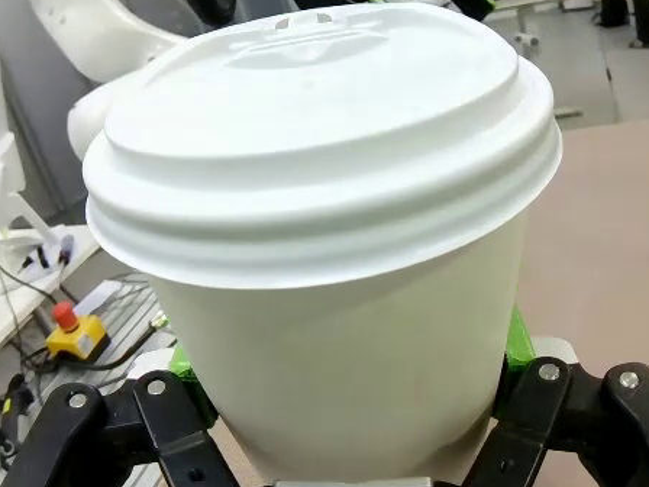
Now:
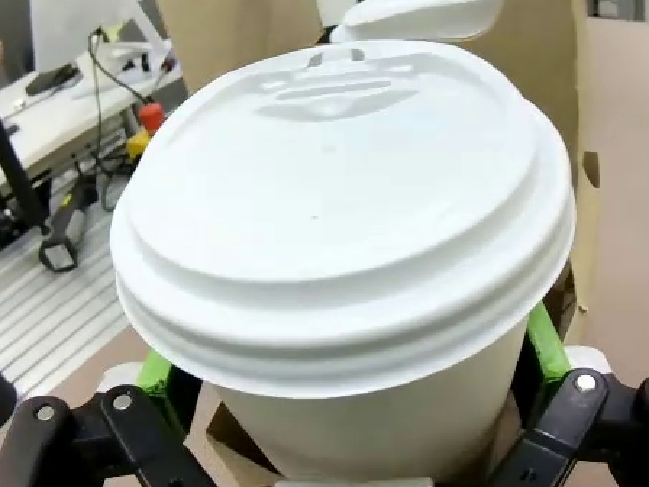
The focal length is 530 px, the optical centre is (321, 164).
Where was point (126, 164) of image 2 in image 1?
[51, 360]
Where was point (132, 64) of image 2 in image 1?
[30, 259]
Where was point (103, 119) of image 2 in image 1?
[19, 322]
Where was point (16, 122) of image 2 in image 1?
out of view
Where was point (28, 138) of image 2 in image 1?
out of view
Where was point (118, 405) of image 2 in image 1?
on the gripper
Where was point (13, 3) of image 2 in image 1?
out of view
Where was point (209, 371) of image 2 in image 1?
on the gripper
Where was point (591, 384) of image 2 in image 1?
on the gripper
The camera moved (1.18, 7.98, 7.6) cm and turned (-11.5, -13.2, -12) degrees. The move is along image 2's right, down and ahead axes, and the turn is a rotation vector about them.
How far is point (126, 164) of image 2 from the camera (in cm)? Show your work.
Match in image 1: (51, 360)
Lens distortion: too large to triangulate
Depth ≈ 83.1 cm
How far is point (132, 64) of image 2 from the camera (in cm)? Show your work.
Match in image 1: (30, 259)
Lens distortion: too large to triangulate
Depth ≈ 93.3 cm
